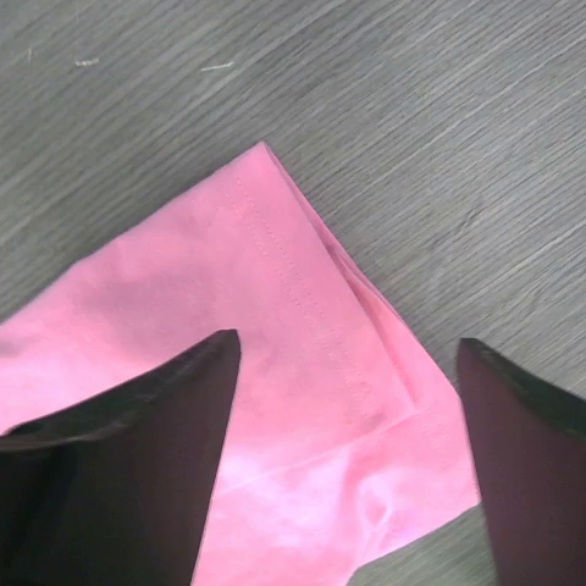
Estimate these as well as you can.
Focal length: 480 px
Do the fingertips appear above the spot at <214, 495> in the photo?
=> Yes.
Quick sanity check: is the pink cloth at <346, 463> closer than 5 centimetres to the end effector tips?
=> No.
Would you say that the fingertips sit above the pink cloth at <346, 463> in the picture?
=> Yes.
